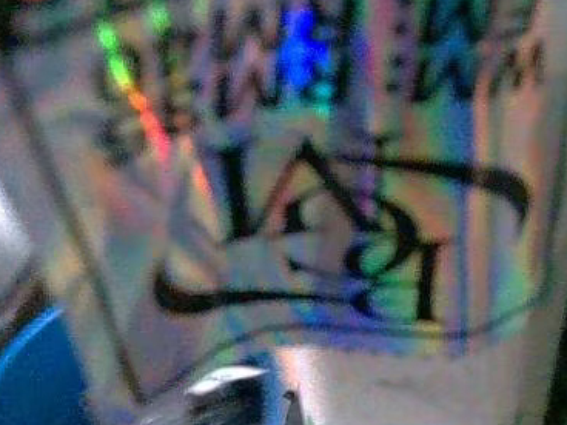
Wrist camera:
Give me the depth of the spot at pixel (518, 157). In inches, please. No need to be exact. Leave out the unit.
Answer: 2
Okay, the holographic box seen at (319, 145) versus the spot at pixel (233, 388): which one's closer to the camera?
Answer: holographic box seen at (319, 145)
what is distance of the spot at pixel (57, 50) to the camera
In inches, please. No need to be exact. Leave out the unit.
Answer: 2
